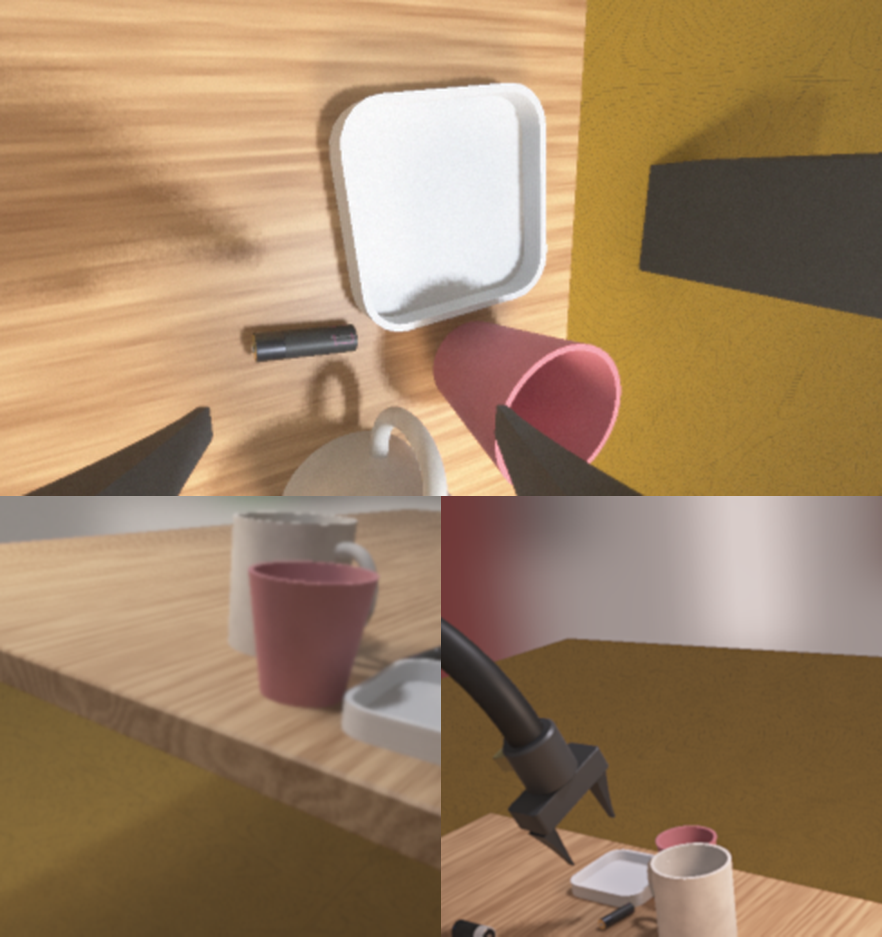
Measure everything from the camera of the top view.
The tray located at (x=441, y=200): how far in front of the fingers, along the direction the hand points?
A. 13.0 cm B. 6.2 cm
A. 13.0 cm
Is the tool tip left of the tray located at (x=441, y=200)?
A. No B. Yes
B. Yes
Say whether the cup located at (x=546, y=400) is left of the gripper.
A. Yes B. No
B. No
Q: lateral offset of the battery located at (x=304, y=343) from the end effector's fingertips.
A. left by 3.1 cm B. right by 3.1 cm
A. left by 3.1 cm
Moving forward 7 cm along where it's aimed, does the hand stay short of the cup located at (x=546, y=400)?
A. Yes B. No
A. Yes
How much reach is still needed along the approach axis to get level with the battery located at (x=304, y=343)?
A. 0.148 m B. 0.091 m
B. 0.091 m
